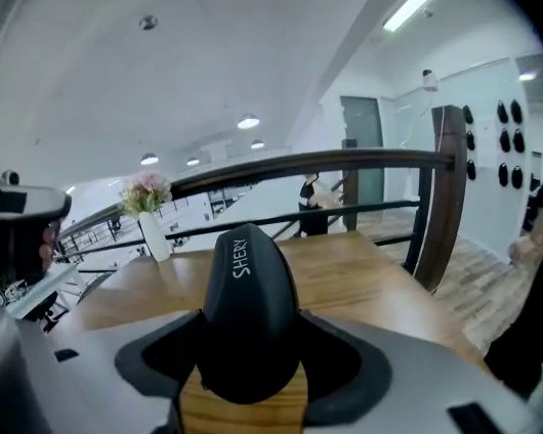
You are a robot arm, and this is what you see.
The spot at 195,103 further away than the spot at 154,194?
Yes

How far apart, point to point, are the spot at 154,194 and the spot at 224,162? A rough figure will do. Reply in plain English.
The estimated distance from the spot at 224,162 to the spot at 154,194 is 6.1 m.

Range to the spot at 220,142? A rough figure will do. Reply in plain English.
Along the camera's viewing axis, the spot at 220,142 is 5.5 m out.

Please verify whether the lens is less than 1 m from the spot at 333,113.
No

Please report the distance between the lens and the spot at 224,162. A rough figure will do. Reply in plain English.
In camera coordinates, the spot at 224,162 has a depth of 6.0 m.

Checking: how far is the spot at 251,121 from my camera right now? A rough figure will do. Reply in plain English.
From the viewpoint of this photo, the spot at 251,121 is 3.3 m away.

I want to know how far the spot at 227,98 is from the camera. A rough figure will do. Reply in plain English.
Looking through the camera, the spot at 227,98 is about 3.4 m away.

